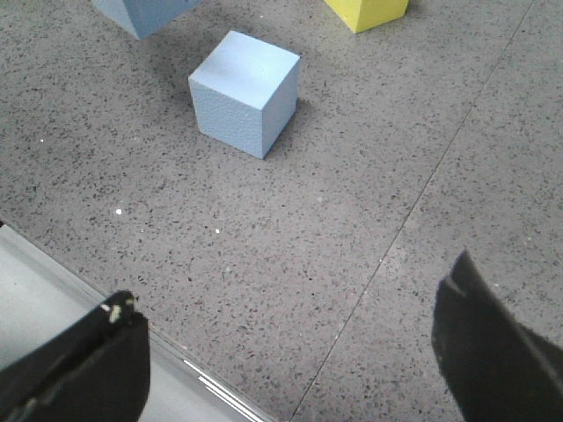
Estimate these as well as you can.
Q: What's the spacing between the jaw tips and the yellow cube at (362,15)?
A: Something like 364 mm.
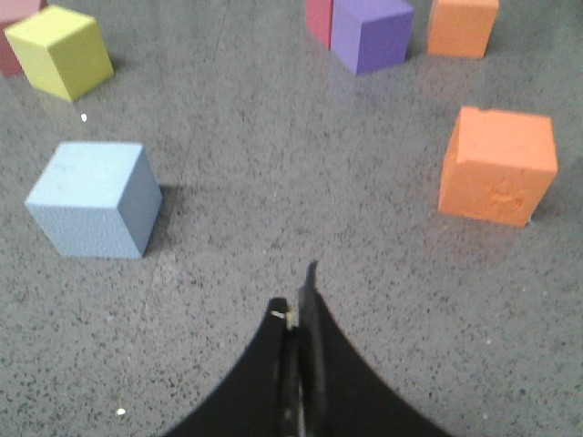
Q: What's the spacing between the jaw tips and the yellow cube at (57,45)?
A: Something like 406 mm.
